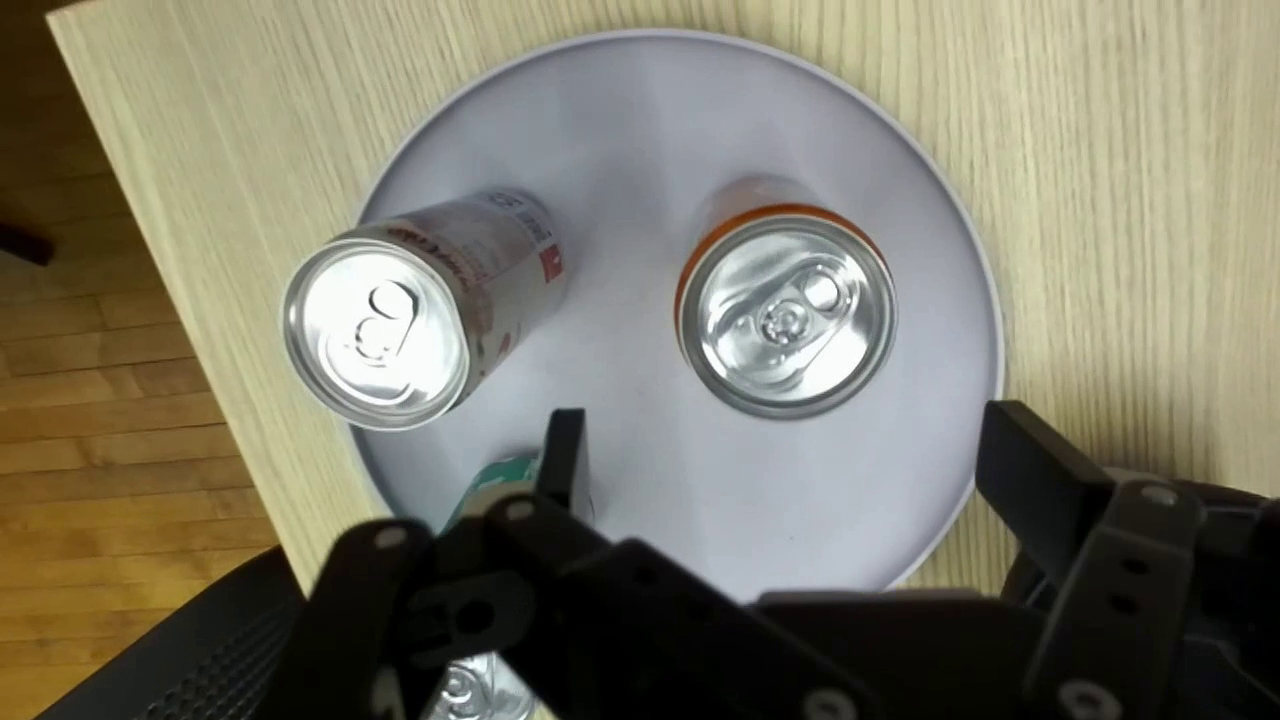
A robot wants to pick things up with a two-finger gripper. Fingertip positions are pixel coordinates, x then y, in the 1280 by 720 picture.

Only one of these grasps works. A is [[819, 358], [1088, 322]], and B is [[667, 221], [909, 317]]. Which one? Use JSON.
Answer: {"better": "B", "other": "finger_hits_object"}

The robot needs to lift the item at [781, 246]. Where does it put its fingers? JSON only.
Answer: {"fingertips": [[651, 325], [914, 255]]}

